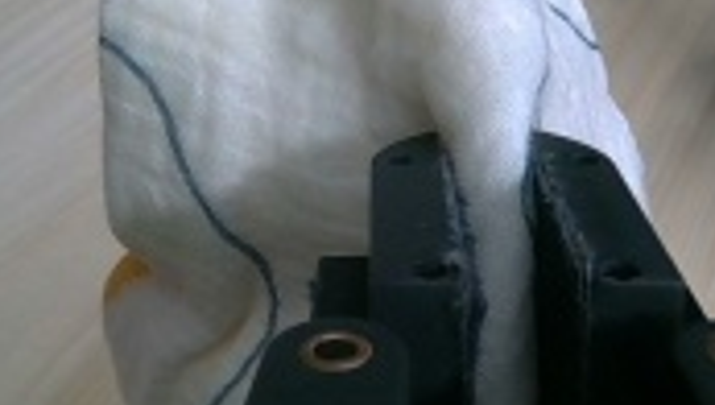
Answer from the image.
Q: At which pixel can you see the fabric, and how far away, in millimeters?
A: 493,200, 95 mm
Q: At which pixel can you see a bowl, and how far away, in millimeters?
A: not in the image
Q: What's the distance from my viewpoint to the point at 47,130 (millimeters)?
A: 267 mm
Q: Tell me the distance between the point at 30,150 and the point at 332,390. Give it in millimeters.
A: 217 mm
